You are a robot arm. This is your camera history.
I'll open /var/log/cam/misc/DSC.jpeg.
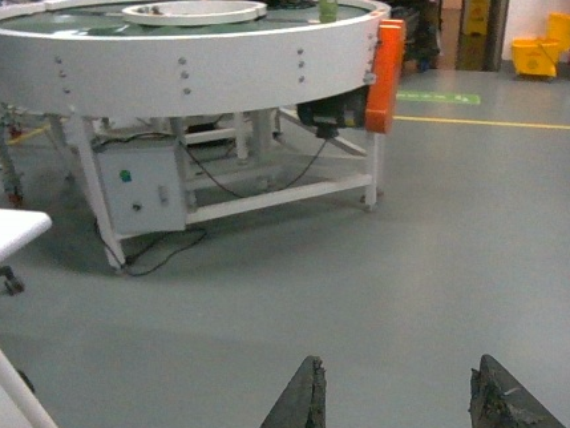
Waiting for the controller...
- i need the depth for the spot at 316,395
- 0.09 metres.
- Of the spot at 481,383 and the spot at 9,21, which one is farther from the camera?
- The spot at 9,21.
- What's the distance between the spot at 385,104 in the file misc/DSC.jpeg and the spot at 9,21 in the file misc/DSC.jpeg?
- 1.50 metres.
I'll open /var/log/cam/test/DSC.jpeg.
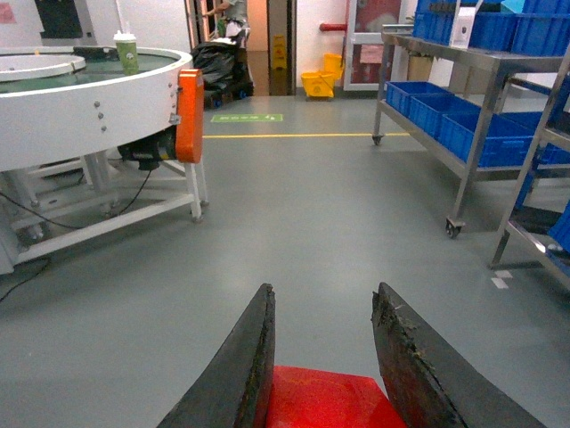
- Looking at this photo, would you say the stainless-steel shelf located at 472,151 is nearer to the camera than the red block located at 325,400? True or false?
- False.
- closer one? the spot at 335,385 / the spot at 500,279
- The spot at 335,385.
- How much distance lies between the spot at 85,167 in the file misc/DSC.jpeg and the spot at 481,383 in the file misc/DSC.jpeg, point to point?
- 1.96 metres.
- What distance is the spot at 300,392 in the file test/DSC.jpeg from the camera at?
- 0.08 metres.
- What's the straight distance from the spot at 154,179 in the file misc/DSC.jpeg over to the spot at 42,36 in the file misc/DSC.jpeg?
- 0.53 metres.
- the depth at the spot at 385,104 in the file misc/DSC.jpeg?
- 2.10 metres.
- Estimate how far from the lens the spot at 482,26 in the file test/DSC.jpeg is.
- 1.94 metres.
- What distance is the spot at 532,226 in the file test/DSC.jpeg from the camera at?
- 1.60 metres.
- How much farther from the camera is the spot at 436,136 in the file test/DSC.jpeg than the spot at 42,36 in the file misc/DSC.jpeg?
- 0.39 metres.
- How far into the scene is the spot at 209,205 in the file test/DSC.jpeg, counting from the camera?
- 2.24 metres.
